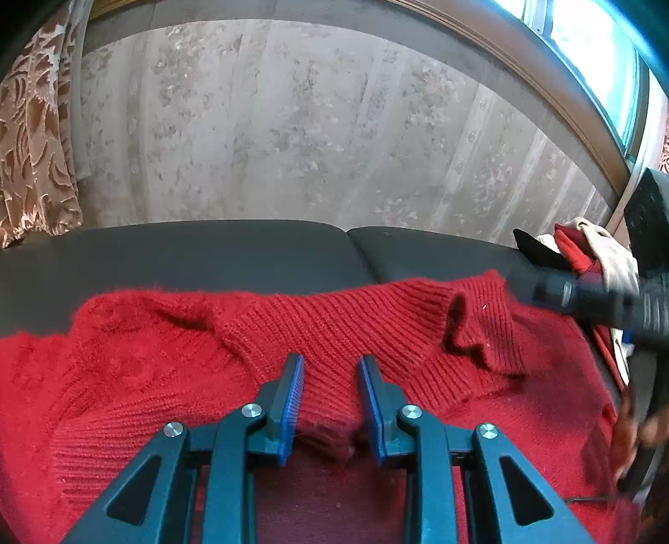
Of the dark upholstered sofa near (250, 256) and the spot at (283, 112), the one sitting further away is the spot at (283, 112).
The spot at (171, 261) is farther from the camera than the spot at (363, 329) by 61mm.
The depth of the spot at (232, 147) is 318mm.
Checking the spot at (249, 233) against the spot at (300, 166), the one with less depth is the spot at (249, 233).
